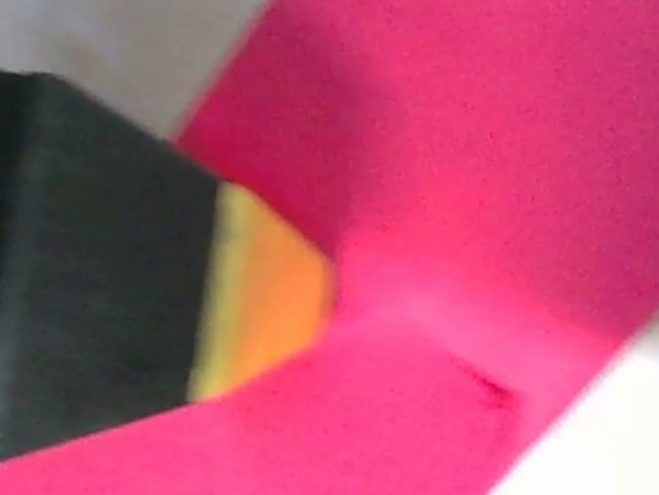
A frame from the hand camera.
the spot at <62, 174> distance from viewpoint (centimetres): 12.9
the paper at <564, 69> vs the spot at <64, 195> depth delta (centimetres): 3.2
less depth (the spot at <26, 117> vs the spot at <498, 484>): spot at <26, 117>
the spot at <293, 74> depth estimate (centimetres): 18.0
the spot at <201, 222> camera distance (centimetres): 13.9
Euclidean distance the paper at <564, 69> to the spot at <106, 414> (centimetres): 9.8
